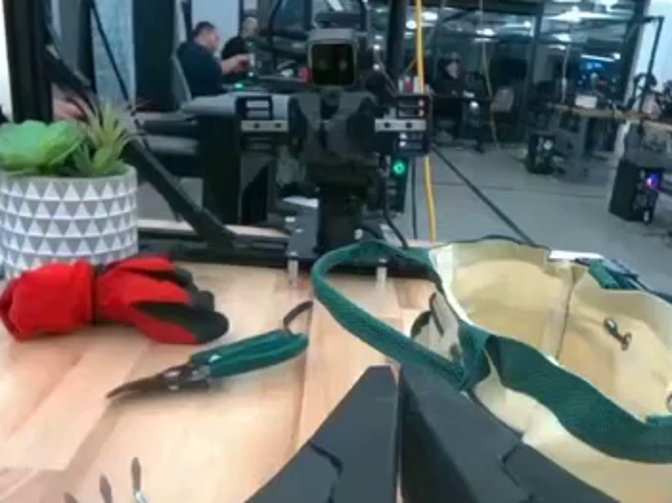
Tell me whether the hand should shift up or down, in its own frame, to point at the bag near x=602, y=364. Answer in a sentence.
For pointing at the bag near x=602, y=364, the required vertical shift in the end effector's frame is down.
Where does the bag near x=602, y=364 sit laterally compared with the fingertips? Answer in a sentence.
The left-right offset of the bag near x=602, y=364 with respect to the end effector is 13.8 cm right.
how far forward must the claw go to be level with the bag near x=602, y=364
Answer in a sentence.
The forward offset of the bag near x=602, y=364 from the gripper's fingertips along the gripper's axis is 21.7 cm.
